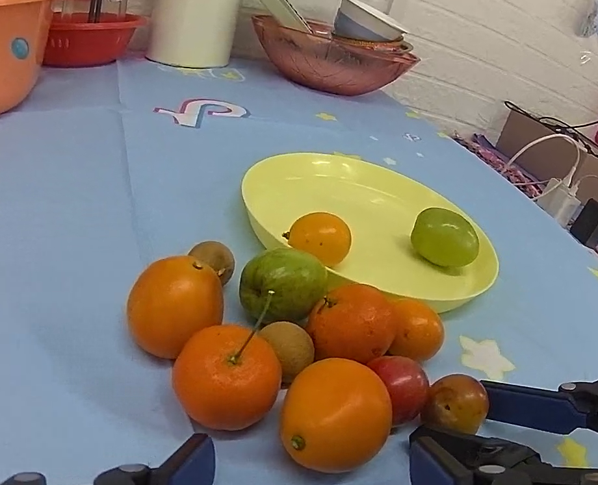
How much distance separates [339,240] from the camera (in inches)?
10.64

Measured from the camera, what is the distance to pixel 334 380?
6.30 inches

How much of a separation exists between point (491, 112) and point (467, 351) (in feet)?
3.058

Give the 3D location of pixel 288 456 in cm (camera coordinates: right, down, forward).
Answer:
(-0.4, 8.0, 16.9)

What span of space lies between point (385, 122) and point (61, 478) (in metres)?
0.584

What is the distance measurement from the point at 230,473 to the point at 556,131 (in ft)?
3.625

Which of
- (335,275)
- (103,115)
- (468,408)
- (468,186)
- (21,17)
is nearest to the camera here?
(468,408)

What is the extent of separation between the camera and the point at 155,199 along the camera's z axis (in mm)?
308

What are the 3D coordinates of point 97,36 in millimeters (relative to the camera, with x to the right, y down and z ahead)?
(-254, -275, 546)

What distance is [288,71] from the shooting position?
67.5cm

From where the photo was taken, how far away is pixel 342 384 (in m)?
0.159

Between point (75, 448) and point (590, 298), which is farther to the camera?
point (590, 298)

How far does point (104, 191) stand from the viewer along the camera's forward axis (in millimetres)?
304

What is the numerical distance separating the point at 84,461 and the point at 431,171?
44.4 centimetres

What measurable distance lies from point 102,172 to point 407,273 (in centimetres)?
22.3

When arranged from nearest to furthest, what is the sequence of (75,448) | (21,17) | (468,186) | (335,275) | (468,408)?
(75,448)
(468,408)
(335,275)
(21,17)
(468,186)

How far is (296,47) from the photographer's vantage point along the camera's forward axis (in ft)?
2.057

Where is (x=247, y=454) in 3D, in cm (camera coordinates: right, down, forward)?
(-1.9, 7.8, 16.6)

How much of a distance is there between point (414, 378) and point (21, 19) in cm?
40.8

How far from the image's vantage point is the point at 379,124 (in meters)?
0.606

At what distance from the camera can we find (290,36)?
2.029ft

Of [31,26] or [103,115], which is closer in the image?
[31,26]

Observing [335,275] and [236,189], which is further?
[236,189]
